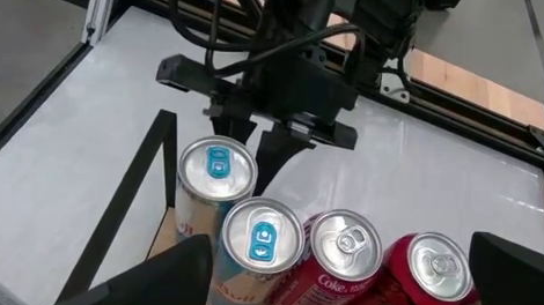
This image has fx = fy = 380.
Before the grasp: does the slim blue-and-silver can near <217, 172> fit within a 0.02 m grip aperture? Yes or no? No
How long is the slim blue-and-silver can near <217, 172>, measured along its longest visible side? 0.075 m
